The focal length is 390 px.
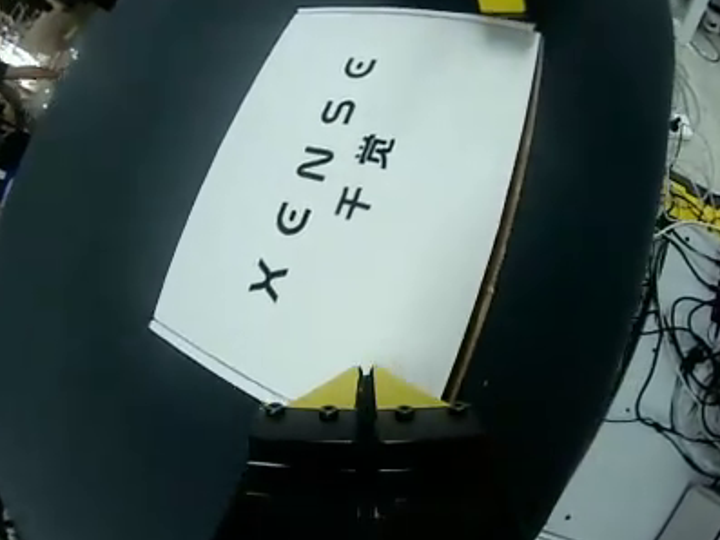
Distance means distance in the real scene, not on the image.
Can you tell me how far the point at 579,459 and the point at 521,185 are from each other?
13.7 centimetres

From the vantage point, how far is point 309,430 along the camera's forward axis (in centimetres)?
7.9

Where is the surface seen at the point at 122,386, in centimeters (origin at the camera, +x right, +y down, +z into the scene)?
(-17.2, 8.9, 23.1)

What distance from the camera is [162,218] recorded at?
24.7 cm

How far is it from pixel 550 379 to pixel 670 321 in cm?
79.2

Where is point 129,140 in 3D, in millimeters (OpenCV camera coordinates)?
(-208, -112, 284)

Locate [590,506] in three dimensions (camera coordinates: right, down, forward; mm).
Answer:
(515, 556, 631)

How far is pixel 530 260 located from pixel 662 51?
17.3 cm

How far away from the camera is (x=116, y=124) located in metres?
0.30

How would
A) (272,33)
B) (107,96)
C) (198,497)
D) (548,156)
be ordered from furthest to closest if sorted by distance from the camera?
(107,96)
(272,33)
(198,497)
(548,156)

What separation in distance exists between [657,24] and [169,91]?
1.284ft

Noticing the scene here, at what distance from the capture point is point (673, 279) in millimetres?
665

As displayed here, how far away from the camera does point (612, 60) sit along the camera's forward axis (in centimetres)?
16.6

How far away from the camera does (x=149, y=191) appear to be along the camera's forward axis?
0.26 metres

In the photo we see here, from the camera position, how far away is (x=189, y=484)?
19.9 cm

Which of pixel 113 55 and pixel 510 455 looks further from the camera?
pixel 113 55

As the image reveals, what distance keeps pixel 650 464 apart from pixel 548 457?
0.81 metres

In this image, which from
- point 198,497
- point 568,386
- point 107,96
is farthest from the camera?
point 107,96

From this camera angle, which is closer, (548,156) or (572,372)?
(572,372)

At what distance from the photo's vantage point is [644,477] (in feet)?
1.95

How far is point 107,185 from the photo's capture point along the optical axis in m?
0.28

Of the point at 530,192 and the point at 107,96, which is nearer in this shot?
the point at 530,192

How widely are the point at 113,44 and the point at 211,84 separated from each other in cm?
26.7
